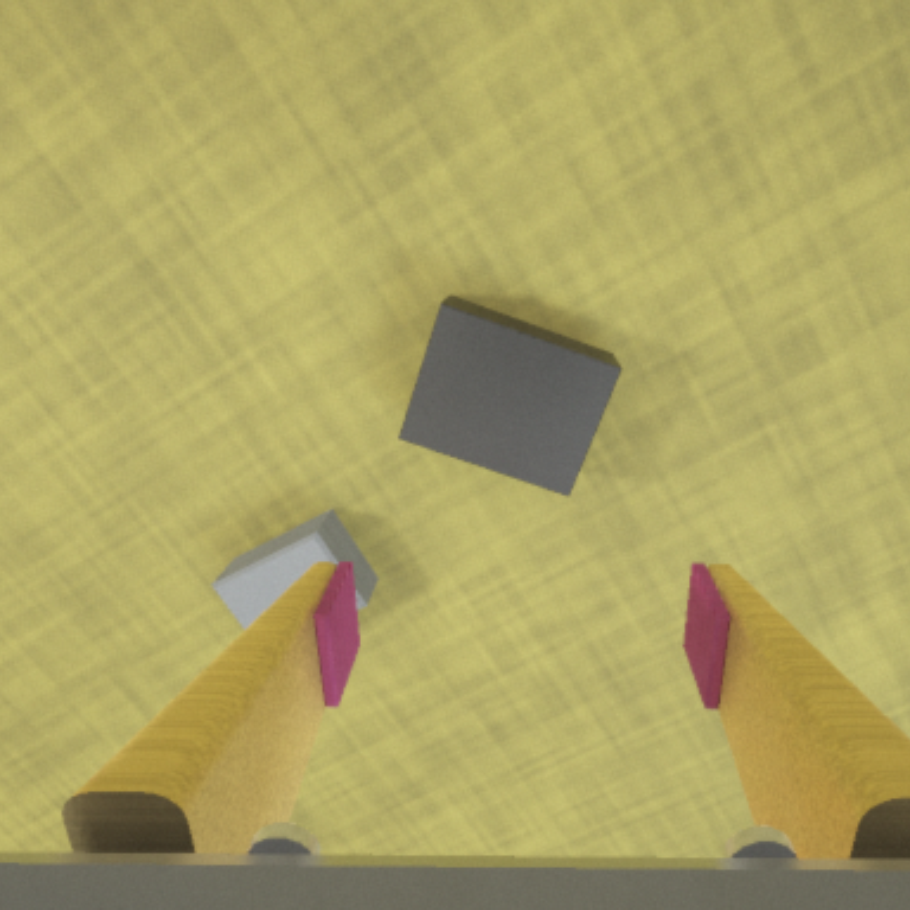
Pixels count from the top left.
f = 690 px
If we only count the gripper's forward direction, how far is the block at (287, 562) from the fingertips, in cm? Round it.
That'd be 10 cm.

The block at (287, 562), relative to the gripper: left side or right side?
My answer: left.

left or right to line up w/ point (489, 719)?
left

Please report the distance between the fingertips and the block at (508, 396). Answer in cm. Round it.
Something like 9 cm.

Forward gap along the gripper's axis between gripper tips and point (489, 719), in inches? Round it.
Approximately 4 in.

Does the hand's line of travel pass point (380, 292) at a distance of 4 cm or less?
No.

